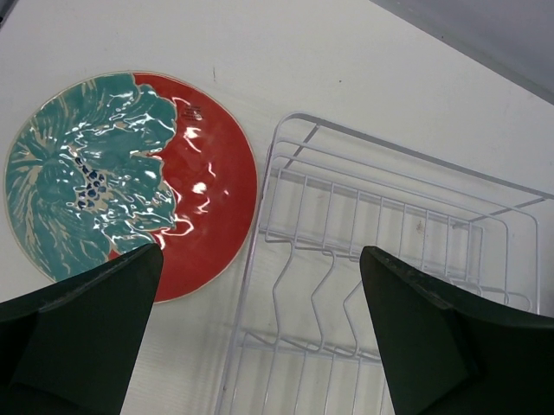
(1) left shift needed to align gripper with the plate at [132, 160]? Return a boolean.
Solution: True
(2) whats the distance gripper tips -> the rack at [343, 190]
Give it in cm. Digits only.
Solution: 24.9
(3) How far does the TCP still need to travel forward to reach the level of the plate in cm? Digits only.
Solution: 15.6
